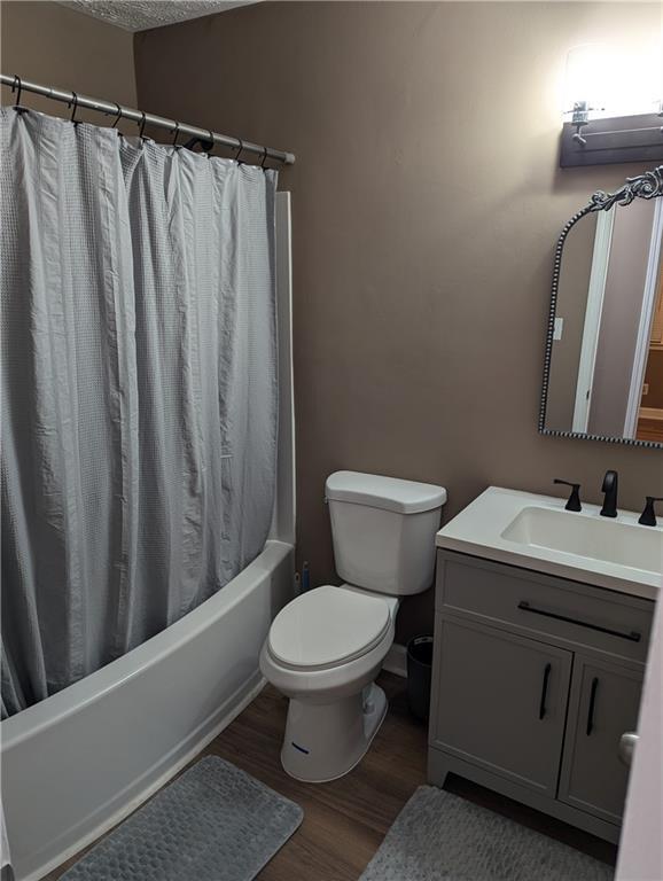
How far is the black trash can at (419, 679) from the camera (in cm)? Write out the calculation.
Edges: (422, 635), (418, 721)
Physical size ≈ 31.0 cm
Size in the image = √((422 − 418)² + (721 − 635)²) = 86 px
Focal length ≈ 610 px
Depth = focal length × physical size / size in the image = 610 × 31.0 / 86 = 219.9 cm
